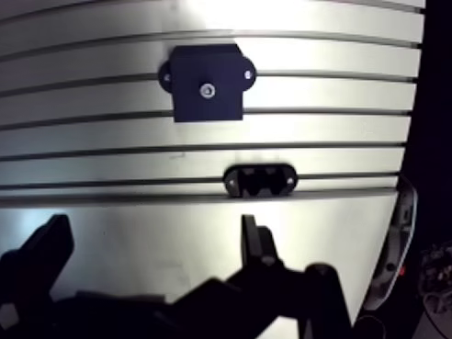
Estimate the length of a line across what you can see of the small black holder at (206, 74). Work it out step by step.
Real span ≈ 11.2 cm
Opposite edges: (161, 84), (254, 81)
Span in pixels = √((254 − 161)² + (84 − 81)²) = 93 px
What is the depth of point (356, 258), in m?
0.563
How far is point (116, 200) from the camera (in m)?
0.503
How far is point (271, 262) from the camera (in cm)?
12.4
